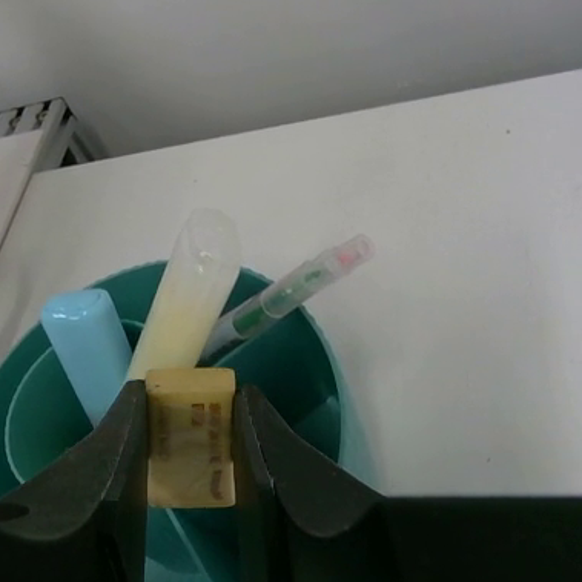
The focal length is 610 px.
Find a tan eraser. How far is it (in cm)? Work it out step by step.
Location: (188, 401)
Endpoints: (190, 369), (190, 507)
Apparent span = 507 − 369 = 138 px
Actual span ≈ 3.2 cm
Distance = focal length × actual span / apparent span = 610 × 3.2 / 138 = 14.1 cm
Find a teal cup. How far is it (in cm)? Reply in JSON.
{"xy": [28, 419], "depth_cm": 20.5}
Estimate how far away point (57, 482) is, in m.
0.088
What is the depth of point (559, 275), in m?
0.282
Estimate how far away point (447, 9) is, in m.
0.426
